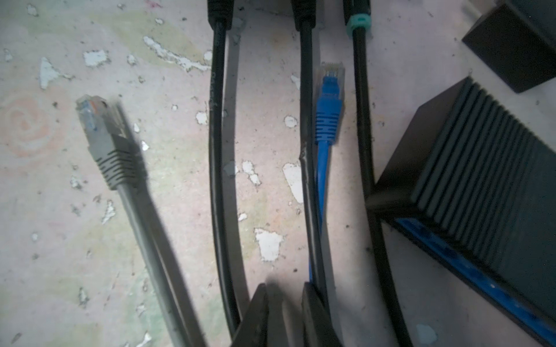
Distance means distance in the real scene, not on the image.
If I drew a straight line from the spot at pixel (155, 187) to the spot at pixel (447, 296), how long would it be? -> 16.5 centimeters.
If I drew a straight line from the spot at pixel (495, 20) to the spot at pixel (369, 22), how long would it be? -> 7.2 centimeters.
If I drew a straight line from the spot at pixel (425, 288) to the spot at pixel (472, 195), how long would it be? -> 5.7 centimeters.
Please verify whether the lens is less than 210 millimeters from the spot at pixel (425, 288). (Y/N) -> Y.
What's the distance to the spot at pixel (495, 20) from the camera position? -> 10.8 centimeters.
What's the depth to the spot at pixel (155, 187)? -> 10.0 centimeters.
